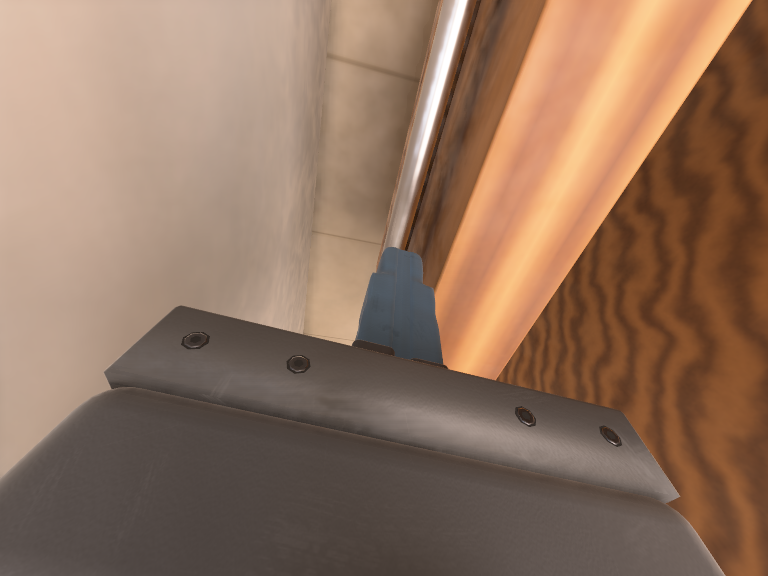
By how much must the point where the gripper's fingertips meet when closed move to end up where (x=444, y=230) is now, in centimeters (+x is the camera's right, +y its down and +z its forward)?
(2.7, -2.1, 1.2)

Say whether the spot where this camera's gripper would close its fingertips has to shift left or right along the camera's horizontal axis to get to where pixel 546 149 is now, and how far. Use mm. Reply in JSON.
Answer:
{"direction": "right", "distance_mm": 62}

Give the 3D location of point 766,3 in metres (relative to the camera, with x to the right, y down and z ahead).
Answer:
(0.367, -0.273, 0.275)

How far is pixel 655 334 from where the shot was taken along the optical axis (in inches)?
12.65

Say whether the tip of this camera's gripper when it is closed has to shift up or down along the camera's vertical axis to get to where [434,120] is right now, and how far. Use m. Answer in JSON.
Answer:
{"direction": "up", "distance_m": 0.083}

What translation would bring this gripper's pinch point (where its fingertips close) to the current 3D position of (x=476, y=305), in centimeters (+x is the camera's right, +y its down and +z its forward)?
(4.7, 2.2, 1.7)

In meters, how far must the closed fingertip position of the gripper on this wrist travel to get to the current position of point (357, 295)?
0.632

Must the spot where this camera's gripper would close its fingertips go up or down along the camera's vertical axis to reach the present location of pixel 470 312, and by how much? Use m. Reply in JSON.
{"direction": "down", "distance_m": 0.027}

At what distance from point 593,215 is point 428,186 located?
11.4cm

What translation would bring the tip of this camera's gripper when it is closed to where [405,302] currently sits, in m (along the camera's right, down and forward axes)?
(0.000, 0.017, -0.043)

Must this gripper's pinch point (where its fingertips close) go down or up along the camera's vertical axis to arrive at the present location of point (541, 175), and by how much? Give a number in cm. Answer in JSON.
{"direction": "up", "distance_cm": 3.9}

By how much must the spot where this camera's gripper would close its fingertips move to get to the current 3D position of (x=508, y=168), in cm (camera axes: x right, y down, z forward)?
(4.7, -4.1, -2.6)

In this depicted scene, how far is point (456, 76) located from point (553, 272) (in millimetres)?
142

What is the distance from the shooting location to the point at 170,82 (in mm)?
125

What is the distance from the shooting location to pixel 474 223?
0.461 feet

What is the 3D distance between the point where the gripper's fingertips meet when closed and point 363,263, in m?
0.576

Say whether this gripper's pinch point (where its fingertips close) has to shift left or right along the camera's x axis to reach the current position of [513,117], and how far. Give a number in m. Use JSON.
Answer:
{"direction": "right", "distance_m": 0.045}

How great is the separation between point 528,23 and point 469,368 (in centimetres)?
18.2

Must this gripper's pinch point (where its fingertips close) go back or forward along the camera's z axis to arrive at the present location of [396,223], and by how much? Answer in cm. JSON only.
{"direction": "forward", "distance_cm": 4.4}

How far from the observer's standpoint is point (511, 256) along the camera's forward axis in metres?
0.151
